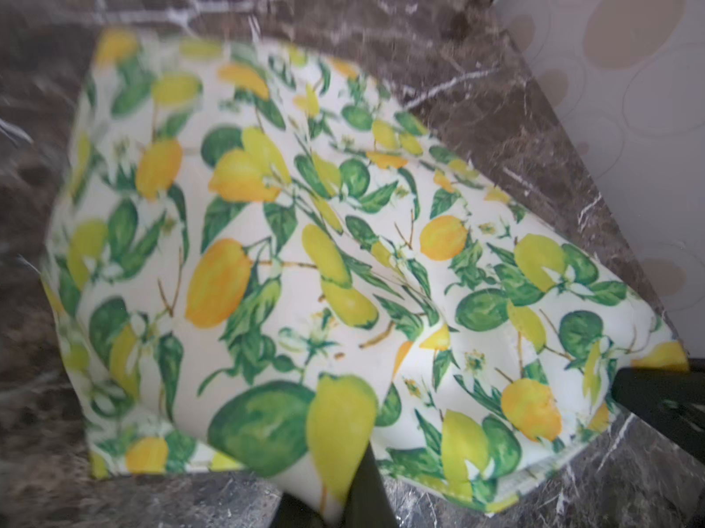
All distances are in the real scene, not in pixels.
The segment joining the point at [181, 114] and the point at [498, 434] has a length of 177 mm.
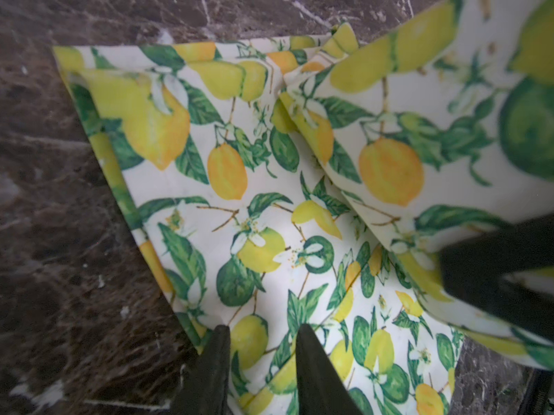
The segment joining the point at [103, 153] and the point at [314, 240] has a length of 98 mm.
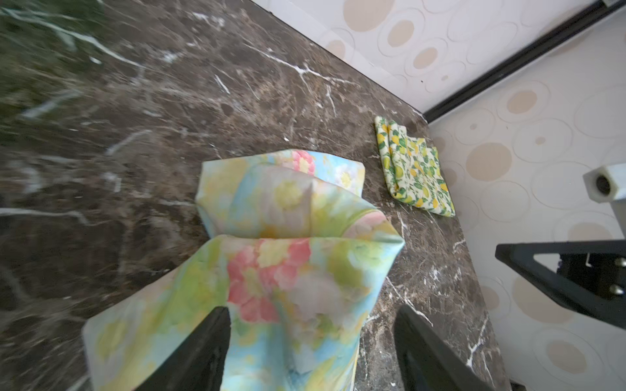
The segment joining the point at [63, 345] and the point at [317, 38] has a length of 570 mm.
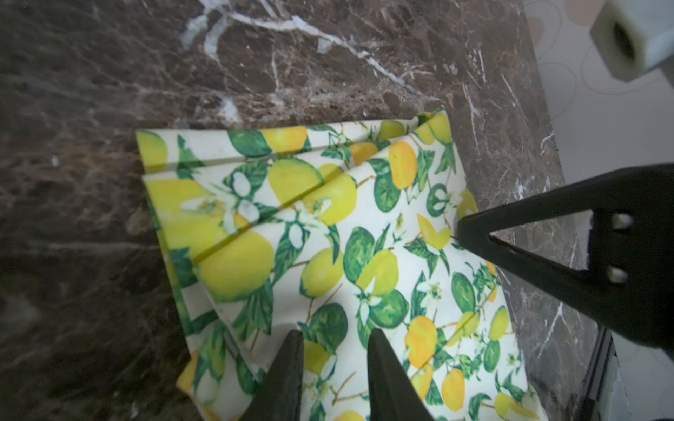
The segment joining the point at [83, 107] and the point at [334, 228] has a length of 94 mm.
